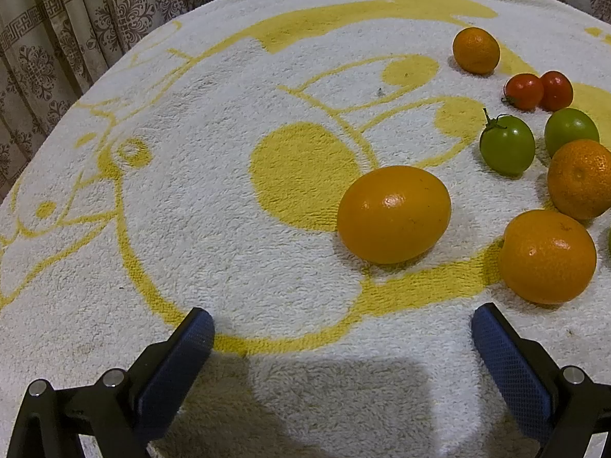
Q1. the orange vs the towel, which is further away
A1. The towel.

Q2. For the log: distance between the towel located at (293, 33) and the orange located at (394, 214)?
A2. 9.3 in.

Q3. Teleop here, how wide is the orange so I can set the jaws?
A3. 1.7 in.

